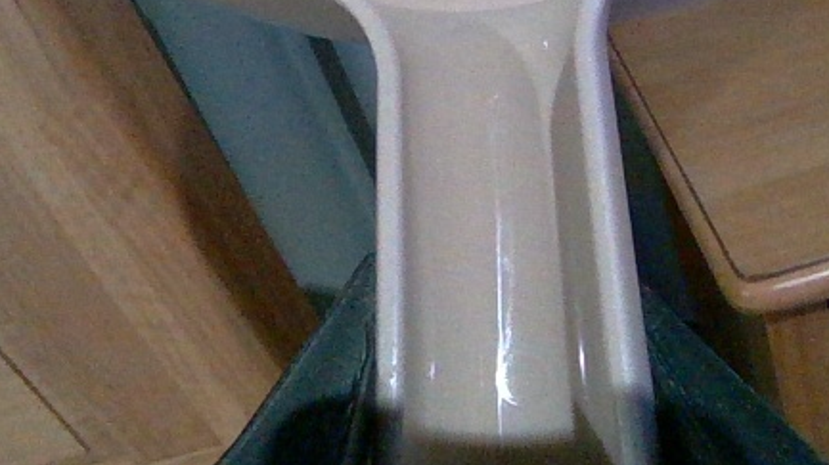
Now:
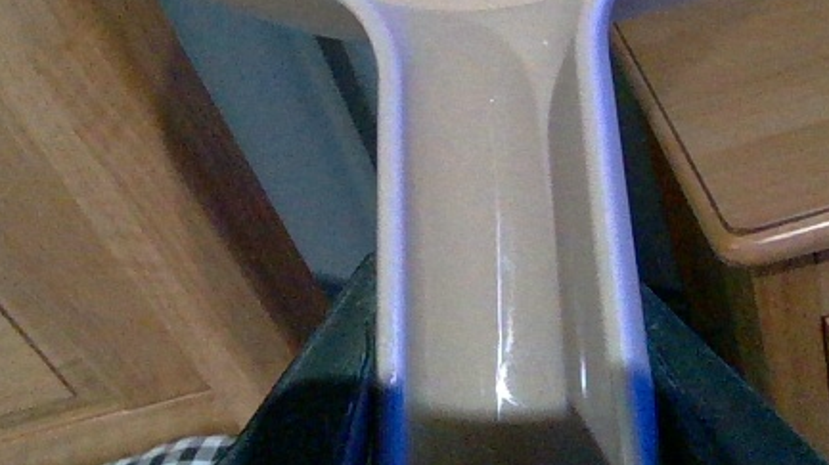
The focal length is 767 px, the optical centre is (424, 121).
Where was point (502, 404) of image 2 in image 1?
moved
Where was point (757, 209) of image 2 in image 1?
[769, 254]
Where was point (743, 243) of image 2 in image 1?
[756, 290]
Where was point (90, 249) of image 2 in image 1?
[104, 310]
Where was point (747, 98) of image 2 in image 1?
[757, 138]
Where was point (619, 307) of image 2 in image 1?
on the gripper
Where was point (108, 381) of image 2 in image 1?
[122, 438]
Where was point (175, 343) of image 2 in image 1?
[188, 401]
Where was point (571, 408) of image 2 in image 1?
moved
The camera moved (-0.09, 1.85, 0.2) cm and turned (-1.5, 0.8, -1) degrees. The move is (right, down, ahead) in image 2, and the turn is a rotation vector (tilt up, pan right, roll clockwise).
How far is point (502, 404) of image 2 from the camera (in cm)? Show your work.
Match in image 1: it moved, so can't triangulate
Depth by eye ≈ 8.5 cm
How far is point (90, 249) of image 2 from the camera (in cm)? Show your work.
Match in image 1: (104, 310)
Lens distortion: small
Corrected for the turn = (104, 310) rotated by (1.5, -0.8, 1) degrees = (90, 284)
Shift in y = 284 − 249 = 35 px
Pixels from centre = 284 − 121 = 163 px
Depth = (focal length × move down − pixels from centre × move ahead) / shift = (767 × 1.85 − 163 × 0.2) / 35 = (1418.95 − 32.6) / 35 = 1386.35 / 35 = 39.6 cm
